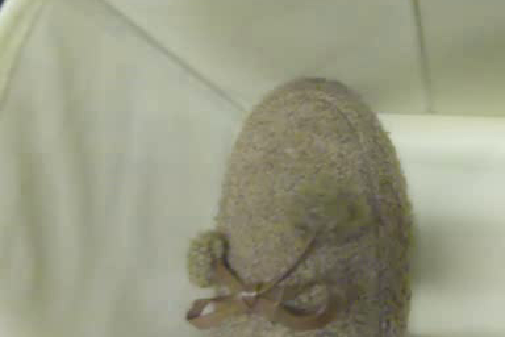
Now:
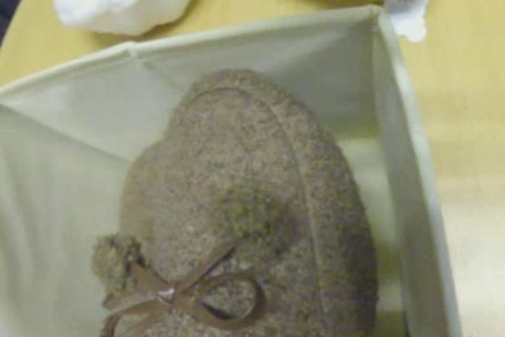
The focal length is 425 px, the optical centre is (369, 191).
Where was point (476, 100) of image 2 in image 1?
out of view
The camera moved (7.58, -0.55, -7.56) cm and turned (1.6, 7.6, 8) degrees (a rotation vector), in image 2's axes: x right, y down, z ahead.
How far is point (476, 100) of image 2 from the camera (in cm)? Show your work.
In image 1: out of view, so can't triangulate
Estimated depth ~ 30.2 cm
